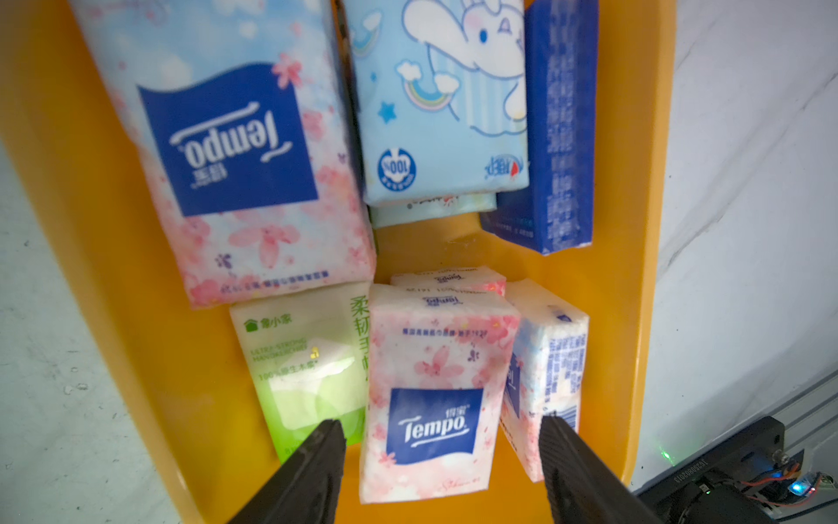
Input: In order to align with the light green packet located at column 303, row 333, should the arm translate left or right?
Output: Should be left.
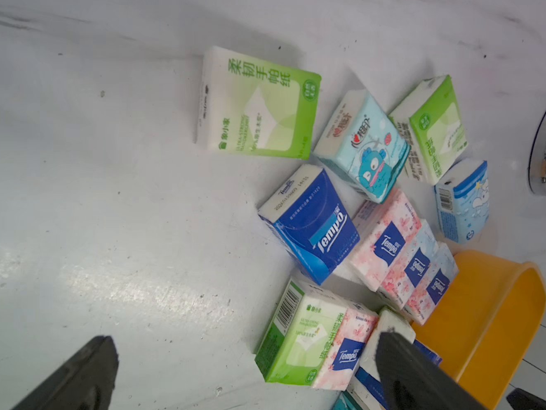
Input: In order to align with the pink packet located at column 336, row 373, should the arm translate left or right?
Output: Should be right.
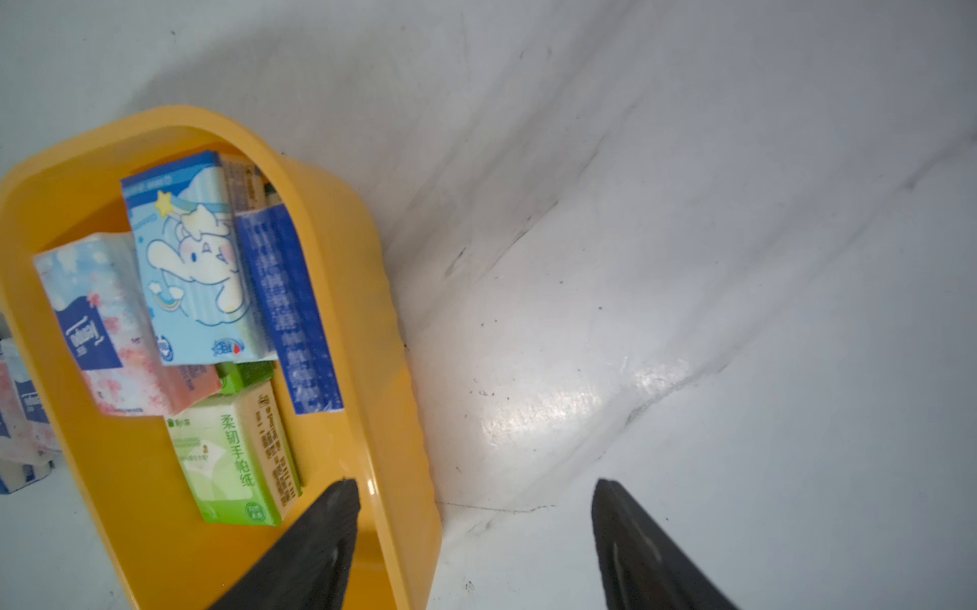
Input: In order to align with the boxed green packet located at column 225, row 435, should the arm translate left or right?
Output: Should be left.
